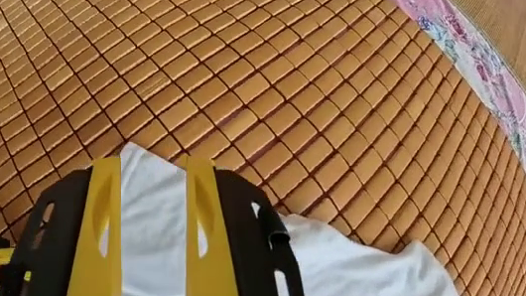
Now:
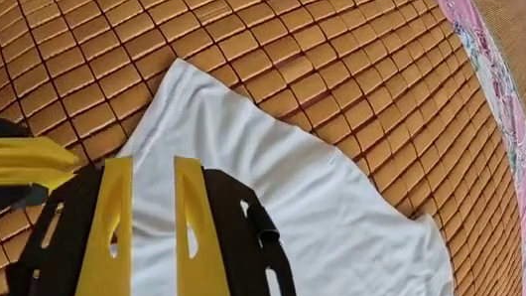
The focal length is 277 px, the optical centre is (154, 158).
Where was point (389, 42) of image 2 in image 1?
[344, 66]
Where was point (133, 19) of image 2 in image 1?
[83, 106]
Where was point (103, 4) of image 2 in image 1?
[57, 96]
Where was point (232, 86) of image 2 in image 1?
[175, 156]
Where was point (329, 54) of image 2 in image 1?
[275, 99]
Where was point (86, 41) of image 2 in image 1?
[45, 134]
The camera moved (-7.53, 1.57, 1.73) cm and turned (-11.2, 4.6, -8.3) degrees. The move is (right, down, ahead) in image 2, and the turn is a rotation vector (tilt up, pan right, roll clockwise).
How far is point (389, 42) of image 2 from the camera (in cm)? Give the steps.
In image 1: (344, 66)
Lens distortion: too large to triangulate
Depth by eye ~ 26.6 cm
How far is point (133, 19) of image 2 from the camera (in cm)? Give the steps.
In image 1: (83, 106)
Lens distortion: too large to triangulate
Depth by eye ~ 28.5 cm
